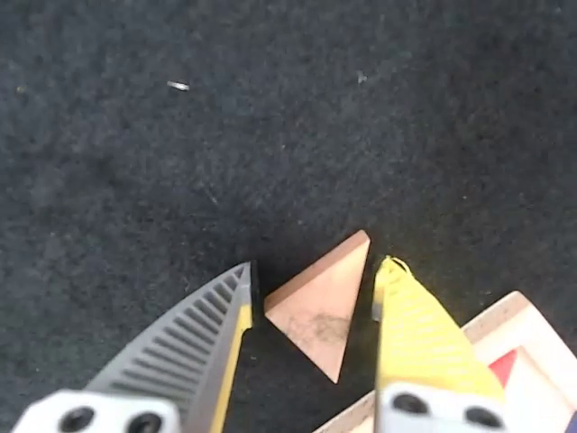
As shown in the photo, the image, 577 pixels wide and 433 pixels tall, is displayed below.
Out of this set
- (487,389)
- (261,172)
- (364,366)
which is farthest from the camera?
(364,366)

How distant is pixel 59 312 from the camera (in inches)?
4.43

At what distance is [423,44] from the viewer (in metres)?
0.095

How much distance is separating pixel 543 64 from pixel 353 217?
58mm

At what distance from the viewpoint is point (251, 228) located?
0.108 m

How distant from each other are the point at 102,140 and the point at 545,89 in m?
0.108

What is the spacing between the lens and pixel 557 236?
117mm

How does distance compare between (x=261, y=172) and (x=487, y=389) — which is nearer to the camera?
(x=487, y=389)

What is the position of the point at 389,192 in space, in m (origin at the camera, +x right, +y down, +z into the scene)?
(0.029, -0.005, 0.108)

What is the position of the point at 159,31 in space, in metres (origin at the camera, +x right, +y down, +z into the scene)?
(-0.026, -0.039, 0.089)

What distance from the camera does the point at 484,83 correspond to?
3.90 inches

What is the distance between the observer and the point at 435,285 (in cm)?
12.0

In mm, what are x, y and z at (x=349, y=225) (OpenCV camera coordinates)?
(19, 4, 110)

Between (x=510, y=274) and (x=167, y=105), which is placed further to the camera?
(x=510, y=274)

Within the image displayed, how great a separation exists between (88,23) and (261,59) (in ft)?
0.122

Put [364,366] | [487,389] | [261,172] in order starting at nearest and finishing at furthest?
1. [487,389]
2. [261,172]
3. [364,366]

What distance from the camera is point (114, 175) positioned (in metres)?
0.100

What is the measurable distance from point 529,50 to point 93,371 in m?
0.144

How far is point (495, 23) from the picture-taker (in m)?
0.094

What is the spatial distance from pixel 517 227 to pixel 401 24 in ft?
0.211

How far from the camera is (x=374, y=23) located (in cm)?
9.2

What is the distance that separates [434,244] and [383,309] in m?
0.027

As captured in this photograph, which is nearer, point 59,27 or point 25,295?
point 59,27
